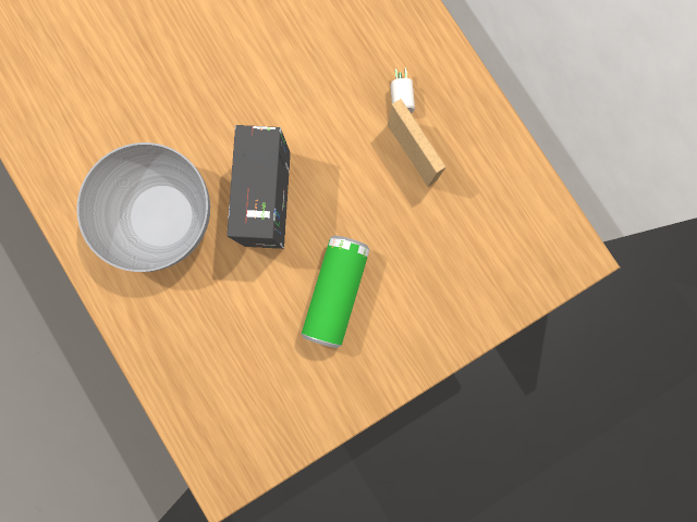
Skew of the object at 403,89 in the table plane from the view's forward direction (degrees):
3
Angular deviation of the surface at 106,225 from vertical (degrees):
35
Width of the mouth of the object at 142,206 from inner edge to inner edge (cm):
15.4
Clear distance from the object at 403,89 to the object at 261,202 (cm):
14.7
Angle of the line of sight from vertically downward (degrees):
5
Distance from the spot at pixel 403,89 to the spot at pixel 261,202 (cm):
24.7
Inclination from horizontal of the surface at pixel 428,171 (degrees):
90
